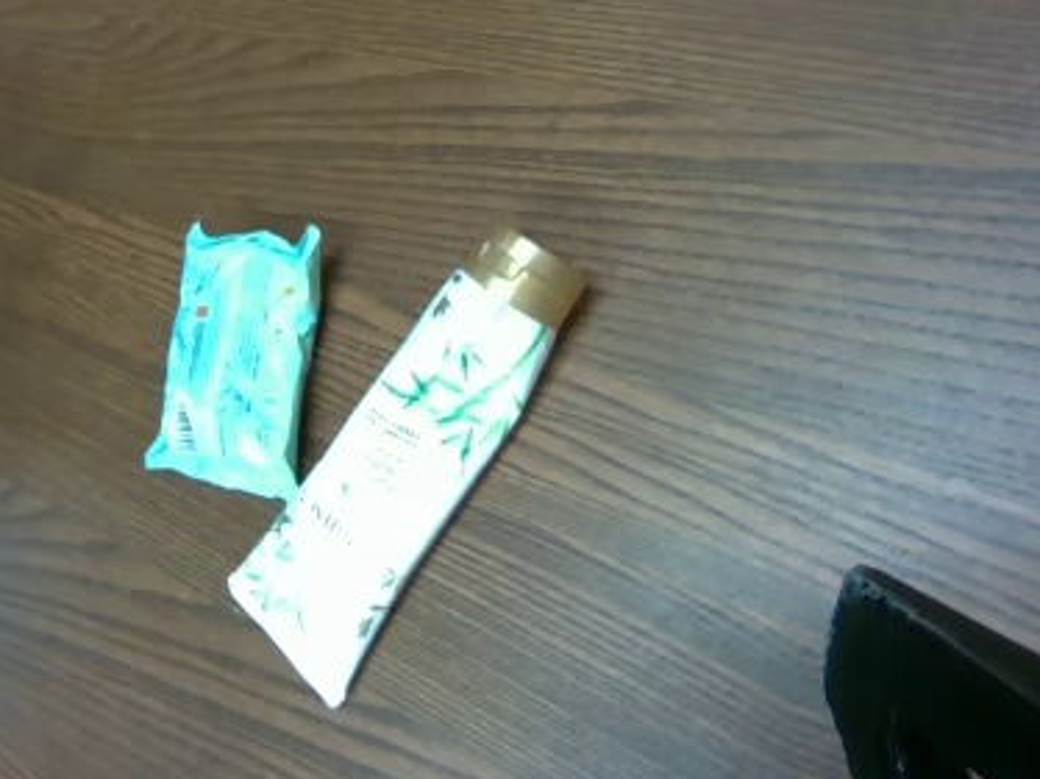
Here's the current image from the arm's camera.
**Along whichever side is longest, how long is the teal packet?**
approximately 12.1 cm

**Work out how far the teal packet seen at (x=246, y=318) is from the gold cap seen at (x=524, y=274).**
approximately 14.2 cm

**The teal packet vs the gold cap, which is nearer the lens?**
the gold cap

